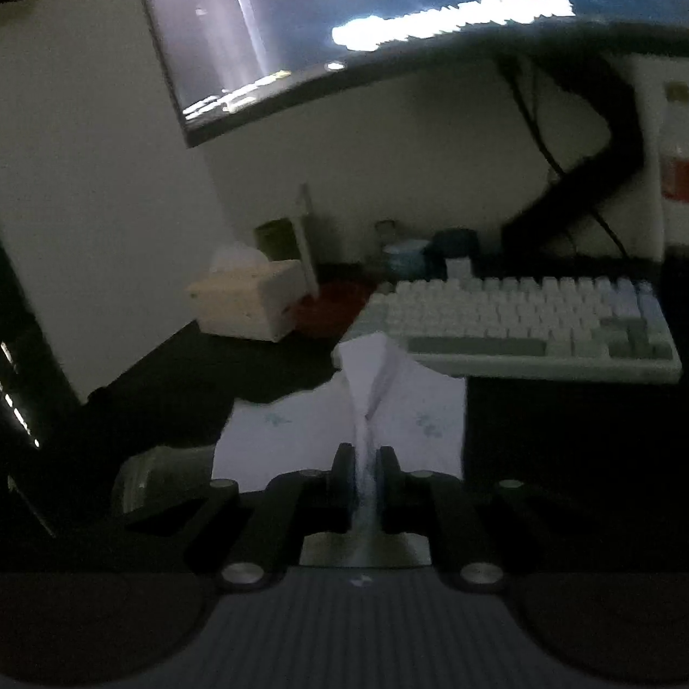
If the camera swivels sideways, in which direction, left or right, does the keyboard at (584,329) get centred before it is lost?
Right.
After spinning the image a full circle, would the keyboard at (584,329) lie left or right of centre?
Right.
